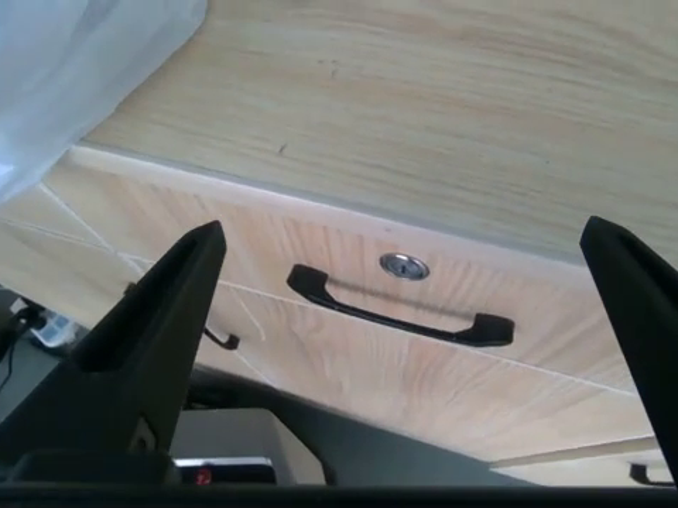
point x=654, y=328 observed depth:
84 mm
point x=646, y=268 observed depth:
95 mm
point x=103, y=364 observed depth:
81 mm
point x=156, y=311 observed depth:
92 mm
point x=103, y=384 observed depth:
74 mm
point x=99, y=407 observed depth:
70 mm
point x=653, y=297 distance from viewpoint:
85 mm
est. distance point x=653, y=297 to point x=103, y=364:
102 mm
